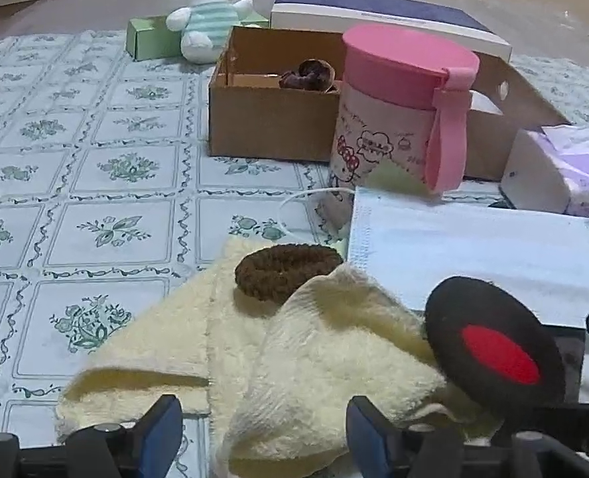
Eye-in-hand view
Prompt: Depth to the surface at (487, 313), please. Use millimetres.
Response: It's about 222 mm away.

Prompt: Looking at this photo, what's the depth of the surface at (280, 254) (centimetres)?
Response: 26.0 cm from the camera.

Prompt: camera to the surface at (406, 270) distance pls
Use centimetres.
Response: Looks like 26.9 cm.

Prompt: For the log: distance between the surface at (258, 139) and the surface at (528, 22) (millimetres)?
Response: Best guess: 1140 mm.

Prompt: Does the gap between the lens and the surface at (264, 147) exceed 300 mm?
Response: Yes

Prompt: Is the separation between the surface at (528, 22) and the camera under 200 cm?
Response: Yes

